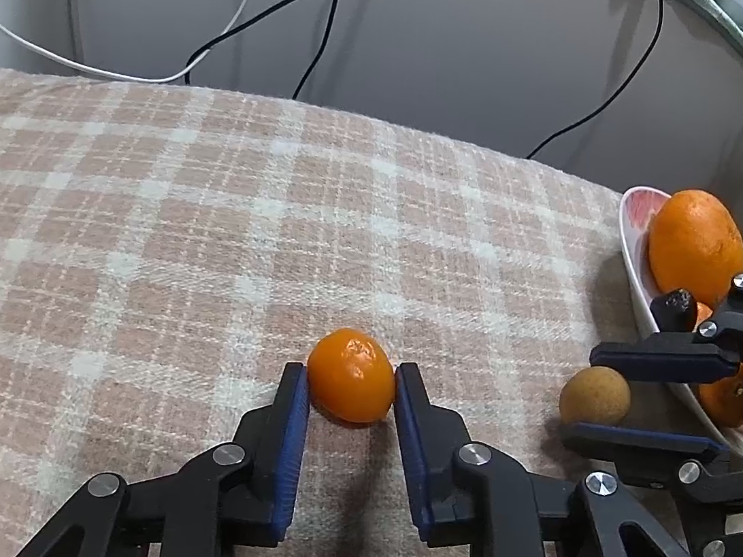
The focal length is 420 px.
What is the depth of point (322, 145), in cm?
19.3
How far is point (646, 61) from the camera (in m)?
0.312
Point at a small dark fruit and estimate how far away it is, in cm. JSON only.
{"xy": [677, 306], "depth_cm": 14.4}
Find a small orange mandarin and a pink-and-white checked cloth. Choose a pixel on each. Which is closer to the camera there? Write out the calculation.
Small orange mandarin: at (352, 384), depth ≈ 11.2 cm
Pink-and-white checked cloth: at (156, 258), depth ≈ 13.7 cm
Depths: 11.2 < 13.7
Answer: small orange mandarin
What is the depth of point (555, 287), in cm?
18.4
